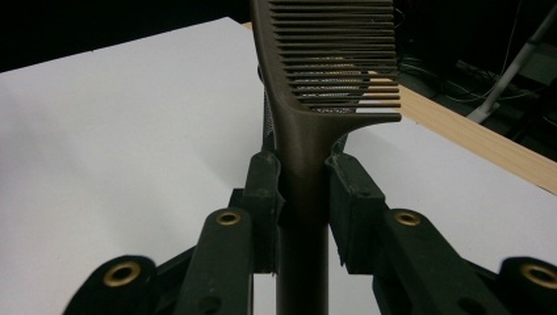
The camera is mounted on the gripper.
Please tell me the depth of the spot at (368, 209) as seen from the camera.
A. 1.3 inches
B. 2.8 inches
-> B
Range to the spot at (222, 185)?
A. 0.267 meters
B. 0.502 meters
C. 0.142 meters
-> A
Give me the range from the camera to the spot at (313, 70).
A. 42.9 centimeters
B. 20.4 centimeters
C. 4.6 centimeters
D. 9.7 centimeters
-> D
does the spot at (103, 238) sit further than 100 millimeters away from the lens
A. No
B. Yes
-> B
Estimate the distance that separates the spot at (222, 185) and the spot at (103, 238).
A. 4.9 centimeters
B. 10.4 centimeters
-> B
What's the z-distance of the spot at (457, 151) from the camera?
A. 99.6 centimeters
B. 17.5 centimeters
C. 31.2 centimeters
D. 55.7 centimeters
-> C
